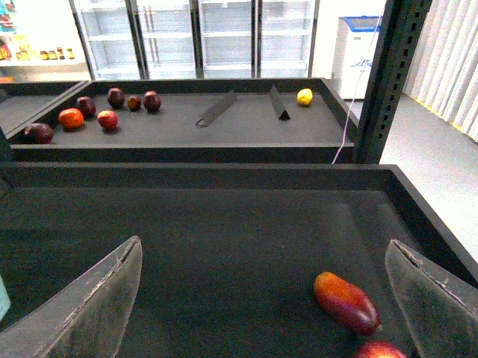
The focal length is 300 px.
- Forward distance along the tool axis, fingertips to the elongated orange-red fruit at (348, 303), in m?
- Roughly 0.241 meters.
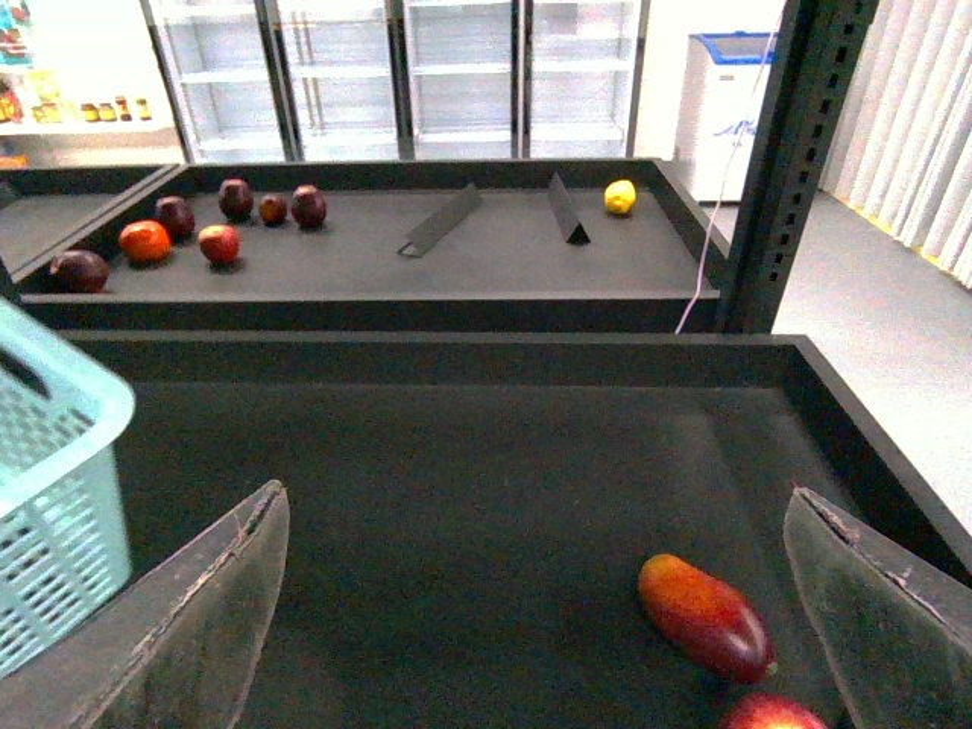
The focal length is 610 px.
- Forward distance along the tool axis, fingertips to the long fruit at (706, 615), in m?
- Roughly 0.242 meters.
